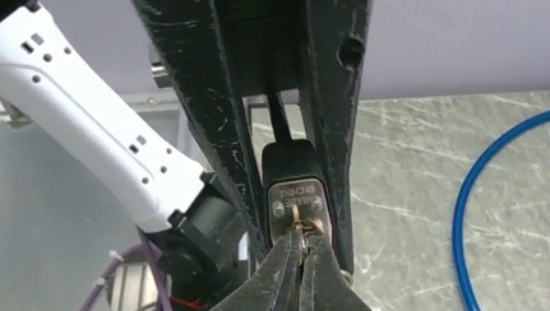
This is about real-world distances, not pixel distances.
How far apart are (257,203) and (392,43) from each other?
604mm

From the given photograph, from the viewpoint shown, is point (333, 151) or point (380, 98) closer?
point (333, 151)

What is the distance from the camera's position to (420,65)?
2.505ft

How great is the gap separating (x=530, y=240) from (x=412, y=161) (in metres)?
0.170

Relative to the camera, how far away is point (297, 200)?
0.496ft

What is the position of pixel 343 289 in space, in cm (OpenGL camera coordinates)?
(1.3, -2.5, -10.1)

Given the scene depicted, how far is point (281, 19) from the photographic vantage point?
0.178 m

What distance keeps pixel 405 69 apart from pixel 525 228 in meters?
0.276

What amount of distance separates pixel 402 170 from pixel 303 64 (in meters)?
0.522

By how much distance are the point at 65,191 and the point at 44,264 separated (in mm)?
98

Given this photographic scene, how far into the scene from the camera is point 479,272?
588 mm

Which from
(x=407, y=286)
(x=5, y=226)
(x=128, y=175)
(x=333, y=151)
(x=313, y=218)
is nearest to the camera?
(x=313, y=218)

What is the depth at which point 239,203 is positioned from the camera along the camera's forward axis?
0.588ft

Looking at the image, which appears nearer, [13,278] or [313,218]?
[313,218]

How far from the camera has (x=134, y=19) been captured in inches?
27.45

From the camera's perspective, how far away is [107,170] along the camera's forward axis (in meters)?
0.458

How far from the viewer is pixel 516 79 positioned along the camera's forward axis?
791 millimetres

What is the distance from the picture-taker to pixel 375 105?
760 millimetres

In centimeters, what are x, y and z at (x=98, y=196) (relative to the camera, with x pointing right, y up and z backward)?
(-20.7, -5.0, -67.8)

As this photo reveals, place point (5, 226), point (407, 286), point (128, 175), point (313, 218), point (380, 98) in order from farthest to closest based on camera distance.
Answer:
point (380, 98)
point (5, 226)
point (407, 286)
point (128, 175)
point (313, 218)

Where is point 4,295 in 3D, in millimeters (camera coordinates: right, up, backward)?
(-283, -148, -601)

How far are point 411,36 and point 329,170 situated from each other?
0.598 m

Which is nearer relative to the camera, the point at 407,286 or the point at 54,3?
the point at 407,286
